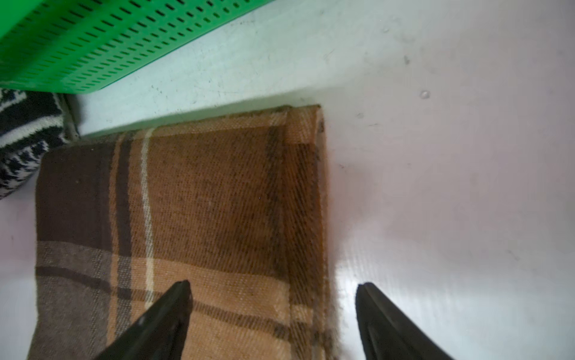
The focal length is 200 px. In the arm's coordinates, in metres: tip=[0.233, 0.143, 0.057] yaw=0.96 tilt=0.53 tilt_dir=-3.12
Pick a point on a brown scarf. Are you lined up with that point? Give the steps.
Brown scarf: pixel (196, 201)
Spot straight below the gripper: (292, 273)
Error right in the image ≈ -0.068 m
Error up in the image ≈ 0.035 m
Image right, in the arm's axes = (cos(yaw), sin(yaw)) = (cos(0.96), sin(0.96)) = (0.574, 0.819)
Image up, in the arm's axes = (-sin(yaw), cos(yaw)) = (-0.819, 0.574)
Move = error right · image right + error up · image up = -0.068 · (0.574, 0.819) + 0.035 · (-0.819, 0.574) = (-0.068, -0.036) m
New position = tip + move = (0.233, 0.143) + (-0.068, -0.036) = (0.165, 0.107) m
Length of the move = √((-0.068)² + (-0.036)²) = 0.077 m
Lined up (within 0.02 m)? 0.077 ≥ 0.02, so no
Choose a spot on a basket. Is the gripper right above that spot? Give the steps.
Basket: pixel (72, 44)
Spot straight below the gripper: (292, 273)
Error right in the image ≈ -0.135 m
Error up in the image ≈ 0.128 m
Image right, in the arm's axes = (cos(yaw), sin(yaw)) = (cos(0.96), sin(0.96)) = (0.574, 0.819)
Image up, in the arm's axes = (-sin(yaw), cos(yaw)) = (-0.819, 0.574)
Move = error right · image right + error up · image up = -0.135 · (0.574, 0.819) + 0.128 · (-0.819, 0.574) = (-0.182, -0.037) m
New position = tip + move = (0.233, 0.143) + (-0.182, -0.037) = (0.051, 0.106) m
Length of the move = √((-0.182)² + (-0.037)²) = 0.186 m
Lined up (within 0.02 m)? 0.186 ≥ 0.02, so no
